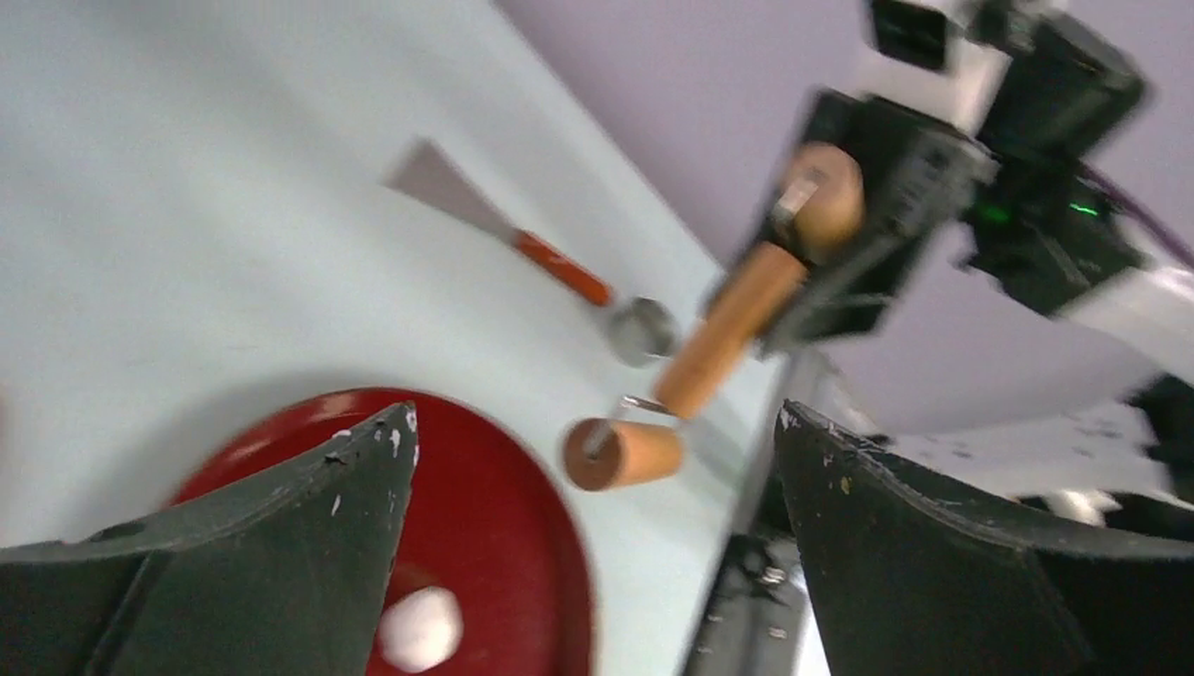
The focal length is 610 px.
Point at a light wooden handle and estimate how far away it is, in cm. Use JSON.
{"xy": [769, 278], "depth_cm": 27.0}
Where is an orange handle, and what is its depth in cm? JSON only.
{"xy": [532, 247], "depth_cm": 59.5}
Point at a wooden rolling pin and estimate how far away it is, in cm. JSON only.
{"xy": [635, 457], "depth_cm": 23.7}
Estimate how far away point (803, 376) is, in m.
0.85
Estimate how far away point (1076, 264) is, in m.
0.33
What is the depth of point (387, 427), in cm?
12.7
